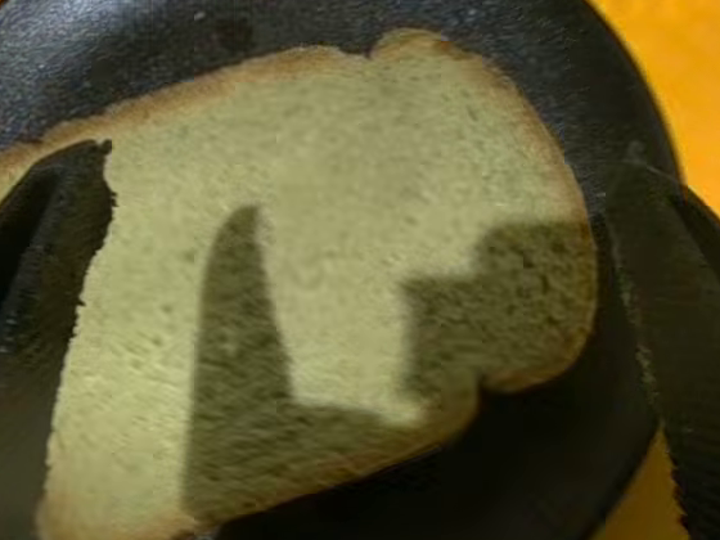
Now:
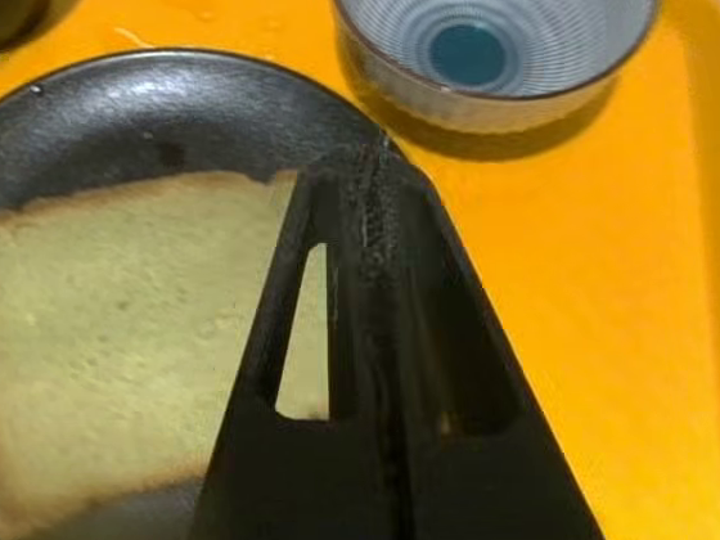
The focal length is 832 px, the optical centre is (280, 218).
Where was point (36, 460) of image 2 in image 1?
[98, 485]
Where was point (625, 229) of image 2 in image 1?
out of view
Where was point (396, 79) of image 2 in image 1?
out of view
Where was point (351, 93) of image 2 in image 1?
out of view
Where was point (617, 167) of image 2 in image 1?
out of view
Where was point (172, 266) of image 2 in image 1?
[250, 191]
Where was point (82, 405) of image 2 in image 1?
[150, 403]
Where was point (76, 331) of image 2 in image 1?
[129, 299]
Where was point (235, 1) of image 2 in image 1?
out of view
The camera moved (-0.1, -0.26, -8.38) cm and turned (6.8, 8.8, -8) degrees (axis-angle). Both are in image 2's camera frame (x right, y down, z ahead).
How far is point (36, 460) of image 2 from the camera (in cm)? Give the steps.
Same point in image 1: (98, 485)
Lens distortion: small
Without the rotation = (98, 485) rotated by (-6.8, -8.8, 8) degrees = (-101, 575)
Disparity in x = -101 − 36 = -137 px
Pixels from centre = -101 − 280 = -381 px
Depth = (focal length × move right − pixels from centre × move ahead) / disparity = (832 × (-0.1) − (-381) × (-8.38)) / (-137) = (-83.2 − 3192.78) / (-137) = -3275.98 / (-137) = 23.9 cm
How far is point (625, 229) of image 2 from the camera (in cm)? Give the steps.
Same point in image 1: out of view, so can't triangulate
Depth by eye ≈ 30.1 cm
